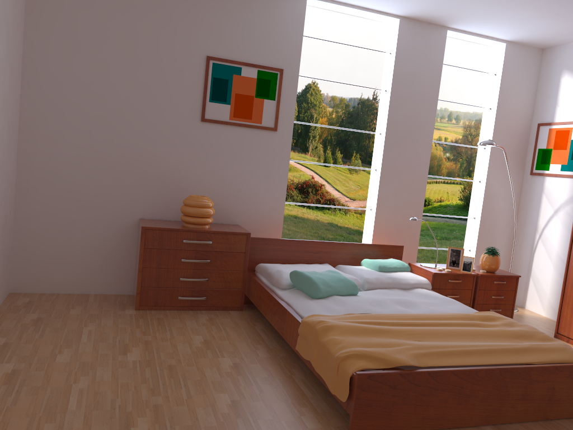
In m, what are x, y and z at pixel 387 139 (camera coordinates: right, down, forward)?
(0.93, -0.70, 4.55)

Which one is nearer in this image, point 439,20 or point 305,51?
point 439,20

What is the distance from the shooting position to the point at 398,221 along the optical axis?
470 cm

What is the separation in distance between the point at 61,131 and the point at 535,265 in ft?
14.5

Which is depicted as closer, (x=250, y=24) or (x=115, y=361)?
(x=115, y=361)

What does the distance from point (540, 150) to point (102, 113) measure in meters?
4.08

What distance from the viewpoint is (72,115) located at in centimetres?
369

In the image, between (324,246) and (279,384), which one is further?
(324,246)

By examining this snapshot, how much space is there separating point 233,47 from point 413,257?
8.37 ft

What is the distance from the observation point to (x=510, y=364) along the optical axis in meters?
2.51

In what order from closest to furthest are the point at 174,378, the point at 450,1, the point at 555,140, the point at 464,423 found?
the point at 464,423, the point at 174,378, the point at 450,1, the point at 555,140

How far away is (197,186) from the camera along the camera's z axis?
160 inches

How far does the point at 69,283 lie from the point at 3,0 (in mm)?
2008

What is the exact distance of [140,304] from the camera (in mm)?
3627

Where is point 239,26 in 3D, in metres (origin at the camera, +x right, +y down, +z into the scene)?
(-0.38, -1.52, 4.00)

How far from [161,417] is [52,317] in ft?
4.90

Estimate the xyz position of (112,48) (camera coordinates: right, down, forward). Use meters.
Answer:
(-1.30, -1.25, 3.72)

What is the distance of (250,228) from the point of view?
4241mm

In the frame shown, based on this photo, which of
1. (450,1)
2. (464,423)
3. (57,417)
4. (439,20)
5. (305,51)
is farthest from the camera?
(305,51)

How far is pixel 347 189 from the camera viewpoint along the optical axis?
6.71 m

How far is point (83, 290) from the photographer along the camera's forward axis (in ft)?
12.7

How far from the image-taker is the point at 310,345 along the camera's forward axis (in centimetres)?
267

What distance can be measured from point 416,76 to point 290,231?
277 cm
